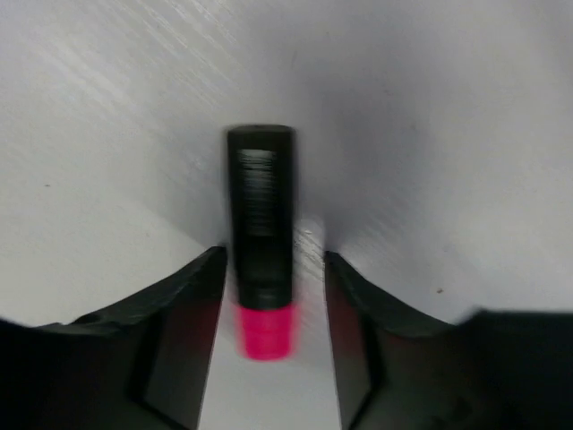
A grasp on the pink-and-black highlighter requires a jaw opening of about 2 cm.
